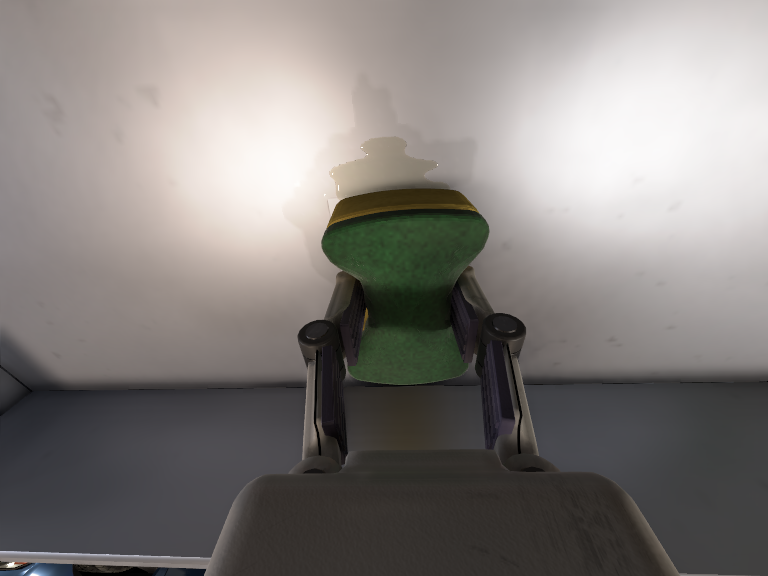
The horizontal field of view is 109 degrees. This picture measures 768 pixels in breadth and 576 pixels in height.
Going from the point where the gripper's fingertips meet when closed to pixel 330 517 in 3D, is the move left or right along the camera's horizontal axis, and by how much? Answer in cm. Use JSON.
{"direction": "left", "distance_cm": 1.9}

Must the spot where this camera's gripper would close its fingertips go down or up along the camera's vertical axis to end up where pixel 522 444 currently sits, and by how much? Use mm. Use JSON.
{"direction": "down", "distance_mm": 35}

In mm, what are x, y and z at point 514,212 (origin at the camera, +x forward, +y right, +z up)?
(129, 62, 36)

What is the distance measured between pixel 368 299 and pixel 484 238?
0.057 metres

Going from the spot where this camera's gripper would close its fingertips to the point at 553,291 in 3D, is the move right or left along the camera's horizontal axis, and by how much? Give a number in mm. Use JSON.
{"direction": "right", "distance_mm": 84}

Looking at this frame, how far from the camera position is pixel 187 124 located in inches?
4.49

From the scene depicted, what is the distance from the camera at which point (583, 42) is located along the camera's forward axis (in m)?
0.095

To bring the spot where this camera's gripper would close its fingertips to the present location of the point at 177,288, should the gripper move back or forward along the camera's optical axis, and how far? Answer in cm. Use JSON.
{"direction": "forward", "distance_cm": 2.6}

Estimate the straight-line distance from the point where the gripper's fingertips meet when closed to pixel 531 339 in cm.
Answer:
9.5

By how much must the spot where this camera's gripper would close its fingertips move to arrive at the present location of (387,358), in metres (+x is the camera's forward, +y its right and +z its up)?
(0.006, -0.009, -0.030)

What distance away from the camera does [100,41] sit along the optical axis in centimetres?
10.0

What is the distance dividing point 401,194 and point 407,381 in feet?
0.318

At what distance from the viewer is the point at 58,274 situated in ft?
0.523

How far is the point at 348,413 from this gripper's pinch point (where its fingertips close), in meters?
0.101

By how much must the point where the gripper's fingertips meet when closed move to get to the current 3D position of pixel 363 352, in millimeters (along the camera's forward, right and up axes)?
(7, -21, -27)

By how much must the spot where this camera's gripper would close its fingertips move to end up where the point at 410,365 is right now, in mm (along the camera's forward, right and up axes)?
(7, 3, -34)

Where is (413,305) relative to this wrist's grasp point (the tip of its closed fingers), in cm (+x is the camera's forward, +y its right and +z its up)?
(-1.5, 0.2, -0.1)

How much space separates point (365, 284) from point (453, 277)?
3.8 cm

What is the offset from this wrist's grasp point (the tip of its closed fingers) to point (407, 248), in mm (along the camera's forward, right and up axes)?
(-30, -2, 22)

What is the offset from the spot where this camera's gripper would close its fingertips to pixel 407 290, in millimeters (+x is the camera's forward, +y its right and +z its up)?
(-19, -1, 6)
